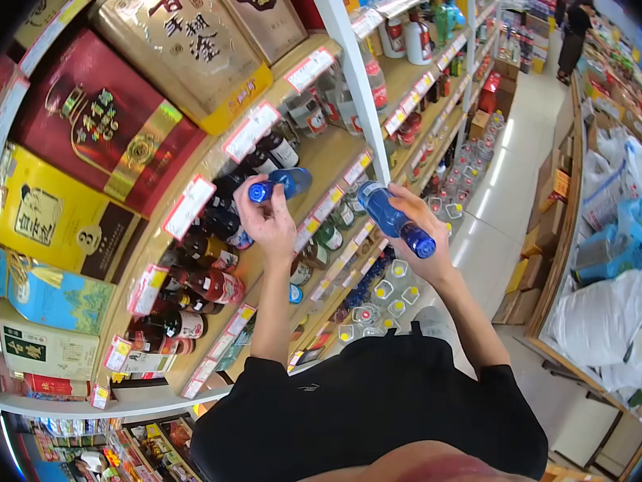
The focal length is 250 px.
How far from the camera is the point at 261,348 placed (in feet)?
1.452

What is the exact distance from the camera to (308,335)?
42.95 inches

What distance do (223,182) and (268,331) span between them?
13.36 inches

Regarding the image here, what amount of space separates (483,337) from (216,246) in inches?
22.70

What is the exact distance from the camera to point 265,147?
0.549 meters

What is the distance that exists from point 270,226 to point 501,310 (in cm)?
161.1

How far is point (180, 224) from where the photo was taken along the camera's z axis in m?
0.302

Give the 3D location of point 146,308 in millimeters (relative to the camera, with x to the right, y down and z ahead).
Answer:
(-272, 102, 305)

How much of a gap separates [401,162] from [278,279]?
67.7 centimetres

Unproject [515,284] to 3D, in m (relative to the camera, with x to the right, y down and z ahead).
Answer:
(1.256, 0.272, 1.227)

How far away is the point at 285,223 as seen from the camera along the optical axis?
0.391 m

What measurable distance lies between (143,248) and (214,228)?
251 millimetres

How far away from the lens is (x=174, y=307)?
1.588ft

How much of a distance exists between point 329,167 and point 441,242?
345 mm

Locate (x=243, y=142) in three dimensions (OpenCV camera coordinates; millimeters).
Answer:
(-107, -135, 312)

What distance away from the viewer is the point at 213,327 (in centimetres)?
55.1

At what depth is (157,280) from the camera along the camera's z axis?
0.306 metres

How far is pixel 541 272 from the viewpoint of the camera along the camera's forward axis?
0.963 metres
